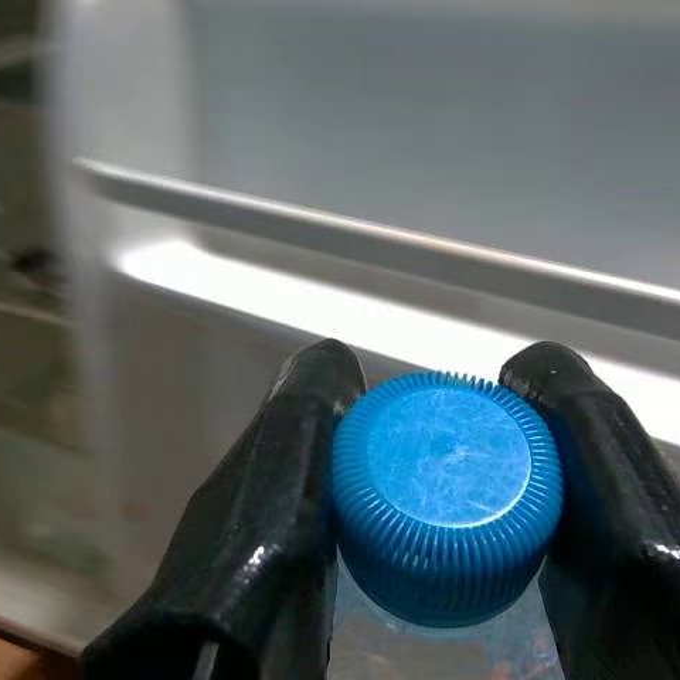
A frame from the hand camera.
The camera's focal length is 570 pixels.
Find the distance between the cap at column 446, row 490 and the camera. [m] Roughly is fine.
Its depth is about 0.07 metres.

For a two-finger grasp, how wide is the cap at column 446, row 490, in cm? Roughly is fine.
I'd estimate 3 centimetres.

